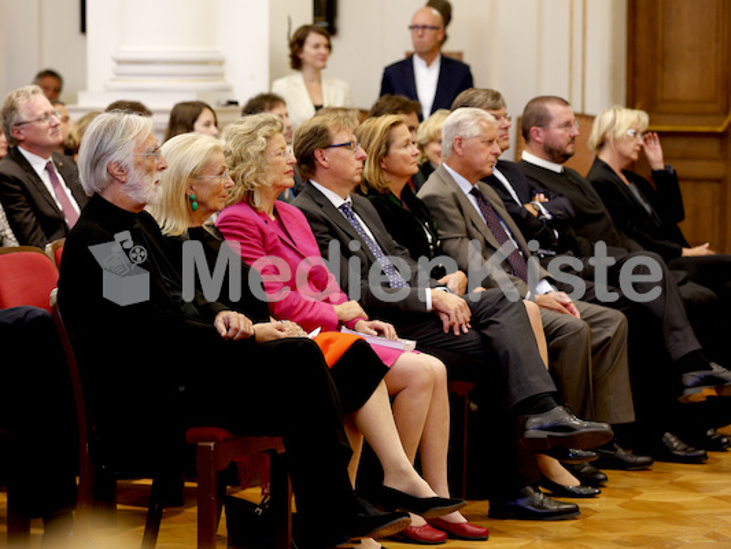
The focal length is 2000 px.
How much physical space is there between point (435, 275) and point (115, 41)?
15.6 feet

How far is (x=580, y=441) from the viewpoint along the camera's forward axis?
621cm

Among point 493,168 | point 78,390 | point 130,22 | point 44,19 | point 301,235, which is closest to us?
point 78,390

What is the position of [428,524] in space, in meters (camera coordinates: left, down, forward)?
(-0.19, 0.75, 5.98)

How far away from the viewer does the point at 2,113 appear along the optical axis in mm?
7919

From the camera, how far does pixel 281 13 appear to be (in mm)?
13878

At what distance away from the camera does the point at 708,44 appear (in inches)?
533

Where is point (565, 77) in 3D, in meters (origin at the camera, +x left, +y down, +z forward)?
(-1.31, -1.29, 13.07)

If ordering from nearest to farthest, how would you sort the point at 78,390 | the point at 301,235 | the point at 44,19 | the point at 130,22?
the point at 78,390, the point at 301,235, the point at 130,22, the point at 44,19

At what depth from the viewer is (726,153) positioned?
1361 cm

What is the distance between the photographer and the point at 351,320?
20.5ft

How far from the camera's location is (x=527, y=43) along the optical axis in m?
13.3

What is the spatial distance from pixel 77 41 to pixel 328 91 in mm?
4347

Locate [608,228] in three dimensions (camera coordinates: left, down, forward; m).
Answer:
(-1.10, -0.21, 9.09)

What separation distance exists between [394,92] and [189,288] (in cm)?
756

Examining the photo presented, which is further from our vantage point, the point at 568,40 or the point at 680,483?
the point at 568,40

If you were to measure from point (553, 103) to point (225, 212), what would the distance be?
313 centimetres

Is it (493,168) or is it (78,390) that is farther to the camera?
(493,168)

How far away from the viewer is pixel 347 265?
6647mm

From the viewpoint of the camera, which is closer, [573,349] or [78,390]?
[78,390]

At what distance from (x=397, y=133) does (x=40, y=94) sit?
1591 mm

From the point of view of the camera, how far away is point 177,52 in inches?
440

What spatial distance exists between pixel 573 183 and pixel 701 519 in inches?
111
